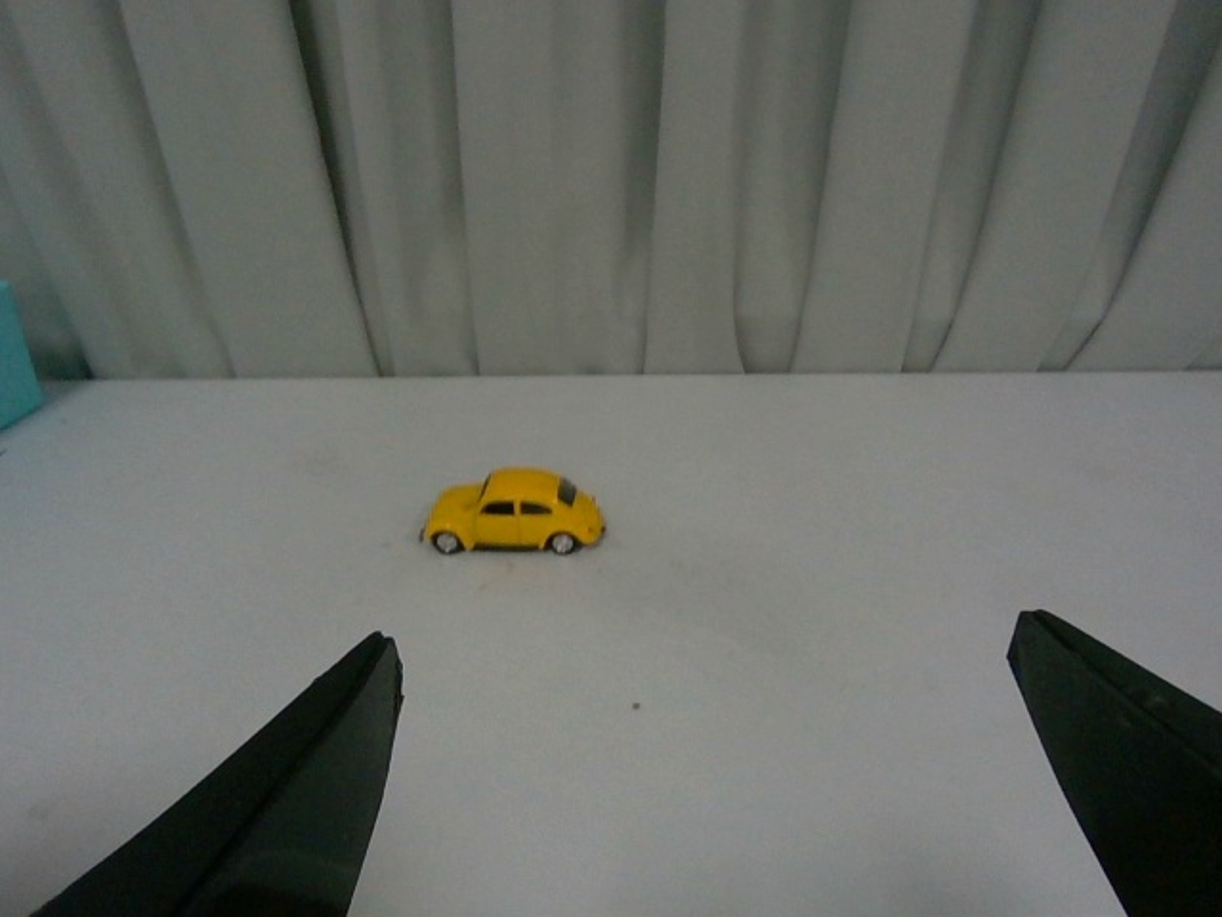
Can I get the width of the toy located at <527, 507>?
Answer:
approx. 2.0 inches
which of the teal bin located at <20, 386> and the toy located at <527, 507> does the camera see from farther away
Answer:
the teal bin
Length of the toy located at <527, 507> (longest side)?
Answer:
approx. 4.2 inches
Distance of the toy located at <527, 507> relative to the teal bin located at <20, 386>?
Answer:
approx. 18.6 inches
